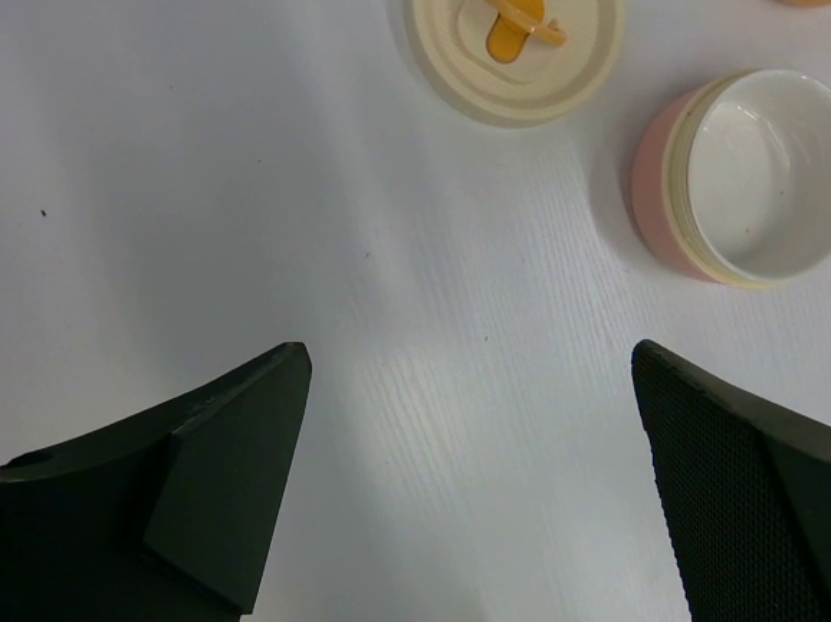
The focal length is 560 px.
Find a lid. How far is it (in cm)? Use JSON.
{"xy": [516, 20], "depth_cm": 26.4}
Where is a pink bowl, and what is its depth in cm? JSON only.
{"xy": [653, 221], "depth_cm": 30.5}
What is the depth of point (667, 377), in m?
0.12
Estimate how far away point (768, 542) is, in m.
0.08
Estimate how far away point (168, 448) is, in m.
0.08
